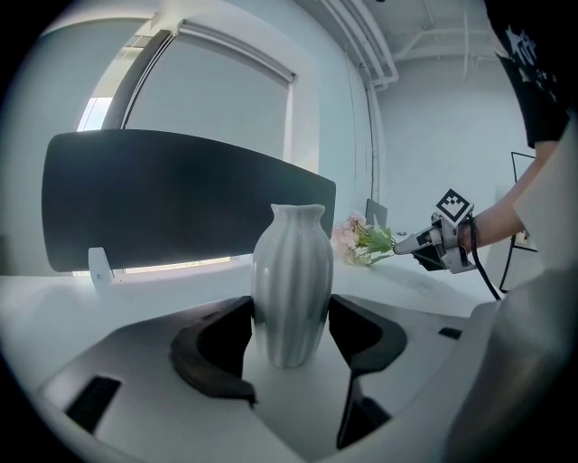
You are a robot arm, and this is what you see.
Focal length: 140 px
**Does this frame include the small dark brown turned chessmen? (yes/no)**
No.

